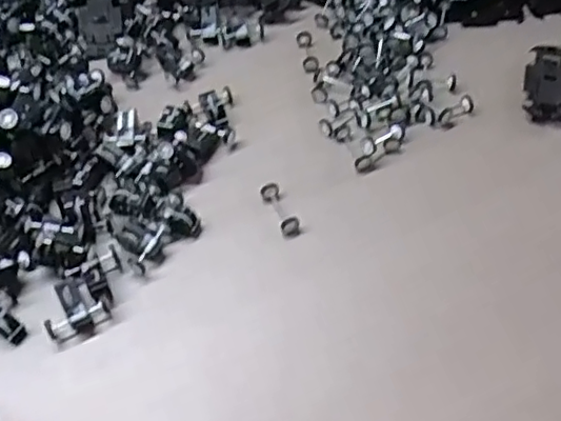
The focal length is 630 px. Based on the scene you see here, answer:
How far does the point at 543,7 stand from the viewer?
45.2 centimetres

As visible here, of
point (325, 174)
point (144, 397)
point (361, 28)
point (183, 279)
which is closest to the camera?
point (144, 397)

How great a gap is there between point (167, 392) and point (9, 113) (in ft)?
0.552

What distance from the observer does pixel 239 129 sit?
1.305ft

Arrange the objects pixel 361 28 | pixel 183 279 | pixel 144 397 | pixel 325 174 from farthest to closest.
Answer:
pixel 361 28 > pixel 325 174 > pixel 183 279 > pixel 144 397

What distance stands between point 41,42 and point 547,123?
1.088ft

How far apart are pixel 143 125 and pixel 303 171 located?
104 millimetres

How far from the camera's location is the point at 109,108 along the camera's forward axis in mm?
395

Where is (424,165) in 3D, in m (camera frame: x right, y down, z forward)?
(0.086, -0.027, 0.379)

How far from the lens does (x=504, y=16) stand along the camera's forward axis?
452 mm

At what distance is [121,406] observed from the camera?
29.3cm

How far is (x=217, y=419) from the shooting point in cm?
28.7

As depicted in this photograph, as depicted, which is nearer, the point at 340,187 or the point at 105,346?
the point at 105,346

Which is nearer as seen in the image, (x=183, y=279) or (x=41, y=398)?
(x=41, y=398)

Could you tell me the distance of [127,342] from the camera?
316mm

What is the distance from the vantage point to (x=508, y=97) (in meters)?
0.400

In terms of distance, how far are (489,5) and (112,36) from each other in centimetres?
26.9

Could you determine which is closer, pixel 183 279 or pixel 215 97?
pixel 183 279

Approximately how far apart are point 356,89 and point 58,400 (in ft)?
0.819

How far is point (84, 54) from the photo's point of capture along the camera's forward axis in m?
0.437

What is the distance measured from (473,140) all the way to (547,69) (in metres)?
0.072

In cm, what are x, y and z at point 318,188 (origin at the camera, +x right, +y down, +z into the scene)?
(2.2, -1.3, 36.7)

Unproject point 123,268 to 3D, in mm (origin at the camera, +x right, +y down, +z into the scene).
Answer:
(-85, 31, 342)
